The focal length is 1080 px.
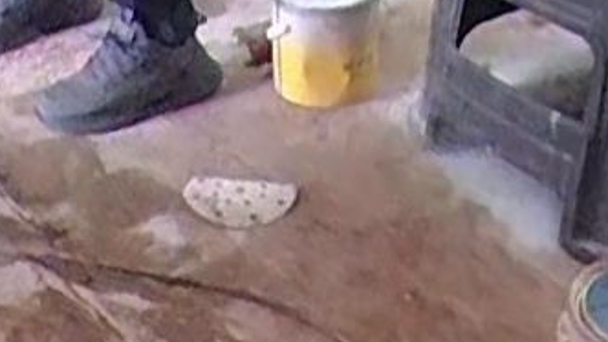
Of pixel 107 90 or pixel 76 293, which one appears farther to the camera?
pixel 107 90

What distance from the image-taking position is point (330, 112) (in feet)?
5.527

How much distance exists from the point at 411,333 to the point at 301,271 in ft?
0.509

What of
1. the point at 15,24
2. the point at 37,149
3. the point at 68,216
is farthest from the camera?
the point at 15,24

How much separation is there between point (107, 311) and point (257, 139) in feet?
1.426

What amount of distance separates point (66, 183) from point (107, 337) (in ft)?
1.232

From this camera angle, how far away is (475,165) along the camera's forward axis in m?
1.391

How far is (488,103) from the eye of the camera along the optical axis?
1333 mm

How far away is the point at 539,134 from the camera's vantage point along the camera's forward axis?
1280mm

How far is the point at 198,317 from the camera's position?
122.1cm

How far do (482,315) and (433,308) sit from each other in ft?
0.204

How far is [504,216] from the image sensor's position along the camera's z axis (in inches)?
54.86

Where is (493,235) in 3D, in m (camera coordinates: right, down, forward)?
(0.240, 0.081, 1.373)

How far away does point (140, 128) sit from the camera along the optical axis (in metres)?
1.638

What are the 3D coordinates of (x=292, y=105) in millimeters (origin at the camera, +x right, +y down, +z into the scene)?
(-18, -100, 1654)

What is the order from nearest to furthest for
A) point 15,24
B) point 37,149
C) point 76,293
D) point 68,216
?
point 76,293, point 68,216, point 37,149, point 15,24

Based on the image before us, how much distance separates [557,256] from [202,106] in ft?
2.068

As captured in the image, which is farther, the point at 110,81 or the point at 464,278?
the point at 110,81

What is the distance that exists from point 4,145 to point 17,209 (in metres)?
0.173

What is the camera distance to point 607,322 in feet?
3.361

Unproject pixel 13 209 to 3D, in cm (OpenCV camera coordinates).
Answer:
(-38.0, 5.0, 141.9)

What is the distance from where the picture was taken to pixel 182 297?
49.64 inches

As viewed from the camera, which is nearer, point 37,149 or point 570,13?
point 570,13
